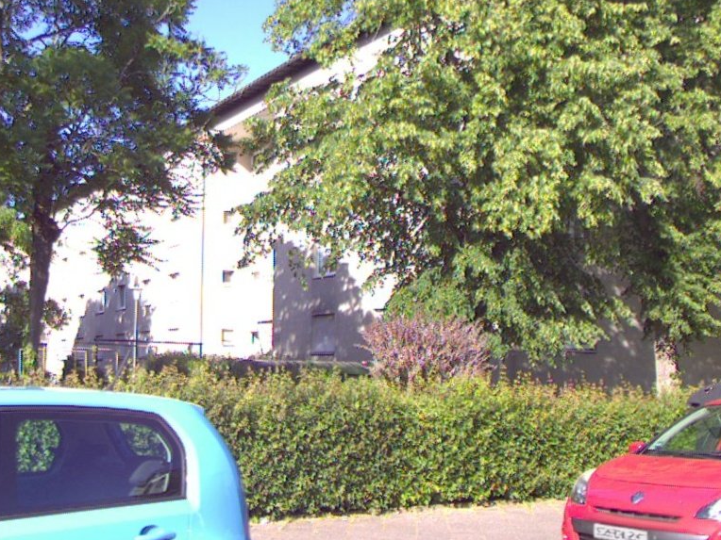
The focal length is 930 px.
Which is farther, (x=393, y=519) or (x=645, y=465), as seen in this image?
(x=393, y=519)

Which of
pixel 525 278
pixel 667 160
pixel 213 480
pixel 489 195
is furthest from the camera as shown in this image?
pixel 667 160

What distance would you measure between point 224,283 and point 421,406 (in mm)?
34562

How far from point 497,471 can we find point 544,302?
8.09 meters

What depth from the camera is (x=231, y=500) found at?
4.07 meters

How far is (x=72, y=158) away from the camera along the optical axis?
2198cm

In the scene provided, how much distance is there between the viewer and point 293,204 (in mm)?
21435

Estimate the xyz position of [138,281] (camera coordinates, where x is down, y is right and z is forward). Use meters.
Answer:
(0.51, -12.31, 50.60)

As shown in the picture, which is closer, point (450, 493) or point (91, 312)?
point (450, 493)

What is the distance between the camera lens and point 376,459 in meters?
9.85

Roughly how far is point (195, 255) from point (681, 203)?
26.9 m

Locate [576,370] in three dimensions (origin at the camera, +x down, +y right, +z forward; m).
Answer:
(2.85, 6.05, 28.30)

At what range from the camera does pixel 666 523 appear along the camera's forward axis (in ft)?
22.1

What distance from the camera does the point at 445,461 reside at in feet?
34.8

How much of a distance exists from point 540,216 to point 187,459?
12978mm

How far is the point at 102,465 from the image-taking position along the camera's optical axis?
16.2 feet

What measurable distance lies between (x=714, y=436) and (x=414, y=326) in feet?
29.8

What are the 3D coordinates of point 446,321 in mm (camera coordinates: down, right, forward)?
(945, 1541, 17919)

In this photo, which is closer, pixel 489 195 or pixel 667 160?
pixel 489 195

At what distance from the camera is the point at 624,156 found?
17.7 meters

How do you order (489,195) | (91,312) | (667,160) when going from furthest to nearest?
(91,312) → (667,160) → (489,195)

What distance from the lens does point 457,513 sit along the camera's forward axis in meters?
10.2

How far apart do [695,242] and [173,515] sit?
63.8ft
